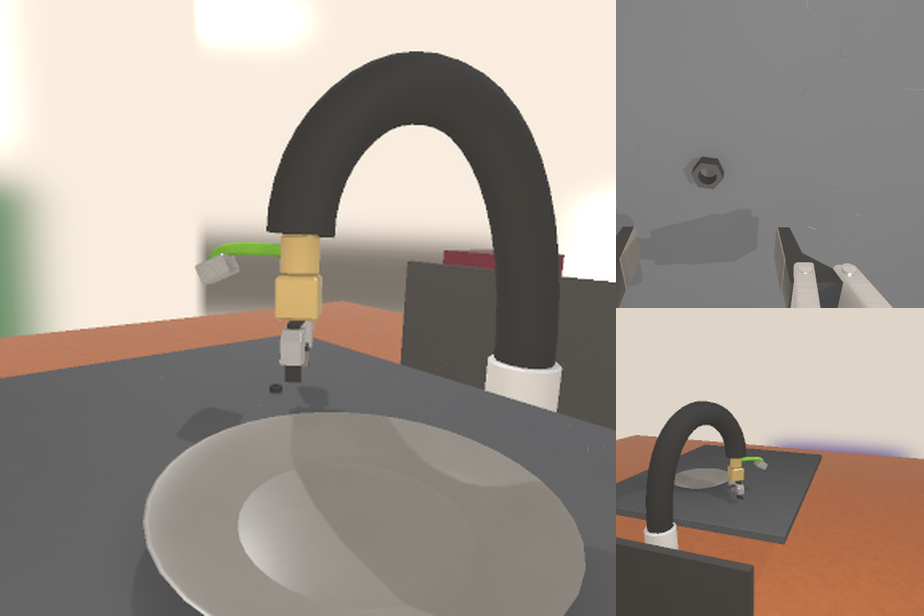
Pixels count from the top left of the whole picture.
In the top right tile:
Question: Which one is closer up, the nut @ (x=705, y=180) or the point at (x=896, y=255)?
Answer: Looks like the nut @ (x=705, y=180).

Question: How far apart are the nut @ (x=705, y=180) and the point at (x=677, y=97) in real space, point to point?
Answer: approx 40 millimeters

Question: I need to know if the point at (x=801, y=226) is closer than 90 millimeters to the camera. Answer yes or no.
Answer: No

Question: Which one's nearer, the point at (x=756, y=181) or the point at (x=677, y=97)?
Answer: The point at (x=677, y=97), it seems.

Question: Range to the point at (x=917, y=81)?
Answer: It's about 128 millimeters away.

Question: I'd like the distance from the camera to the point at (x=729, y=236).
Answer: Around 155 millimeters.

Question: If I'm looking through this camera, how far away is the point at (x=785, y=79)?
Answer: 122 millimeters, roughly.

